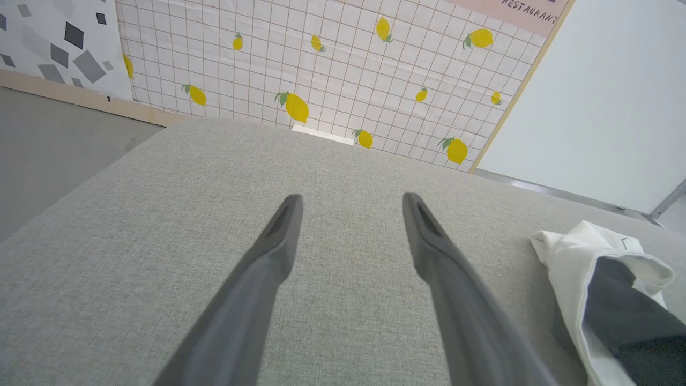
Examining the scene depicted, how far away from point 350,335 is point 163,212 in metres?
0.20

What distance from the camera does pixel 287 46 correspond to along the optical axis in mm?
807

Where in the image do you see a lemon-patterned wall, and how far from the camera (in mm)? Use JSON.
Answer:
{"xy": [321, 81], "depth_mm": 860}

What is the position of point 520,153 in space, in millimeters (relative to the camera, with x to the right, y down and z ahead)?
(792, -130, 1147)

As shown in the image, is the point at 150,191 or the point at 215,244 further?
the point at 150,191

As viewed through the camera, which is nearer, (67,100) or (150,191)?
(150,191)

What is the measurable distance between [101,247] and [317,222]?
176mm

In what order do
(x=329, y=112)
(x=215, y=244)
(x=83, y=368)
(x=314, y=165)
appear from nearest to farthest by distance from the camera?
1. (x=83, y=368)
2. (x=215, y=244)
3. (x=314, y=165)
4. (x=329, y=112)

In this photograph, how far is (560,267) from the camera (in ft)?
0.76

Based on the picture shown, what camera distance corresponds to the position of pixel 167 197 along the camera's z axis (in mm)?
254

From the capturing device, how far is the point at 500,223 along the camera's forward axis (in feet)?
1.09

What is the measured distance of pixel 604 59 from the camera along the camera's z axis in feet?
3.00

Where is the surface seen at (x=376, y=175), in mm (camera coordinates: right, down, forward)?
(50, -11, 370)

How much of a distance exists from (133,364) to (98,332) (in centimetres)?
3.3

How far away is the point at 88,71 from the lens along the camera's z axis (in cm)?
87.8

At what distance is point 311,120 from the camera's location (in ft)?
3.08

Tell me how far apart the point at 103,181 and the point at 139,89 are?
87.2cm

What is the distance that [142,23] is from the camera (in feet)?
2.58
